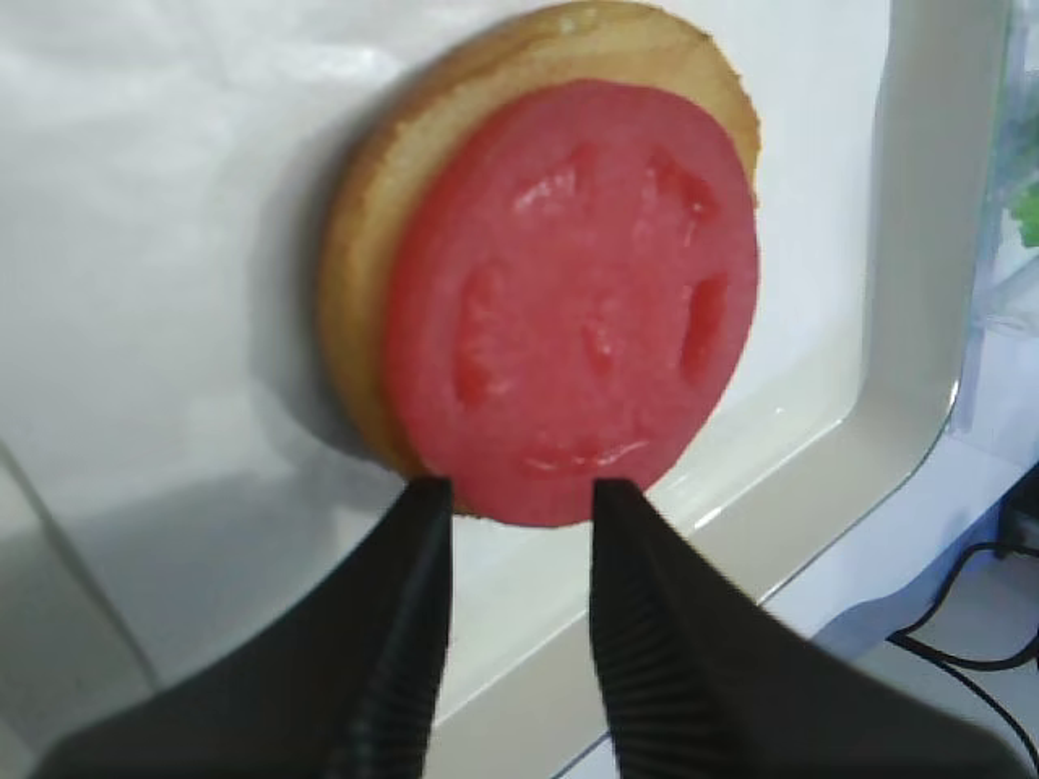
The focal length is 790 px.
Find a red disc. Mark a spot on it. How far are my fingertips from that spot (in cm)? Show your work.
Where the fingertips would meet: pixel (528, 535), depth ≈ 12.1 cm
Red disc: pixel (575, 283), depth ≈ 13.5 cm
Forward = object depth - fingertip depth = 13.5 - 12.1 = 1.4 cm
Right of the fingertips ≈ 0.8 cm
Down from the fingertips ≈ -4.0 cm
Straight-line distance = sqrt(forward^2 + right^2 + down^2) = sqrt(1.4^2 + 0.8^2 + (-4.0)^2) = 4.3 cm
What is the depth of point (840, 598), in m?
0.316
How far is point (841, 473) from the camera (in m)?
0.246
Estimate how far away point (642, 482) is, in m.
0.164
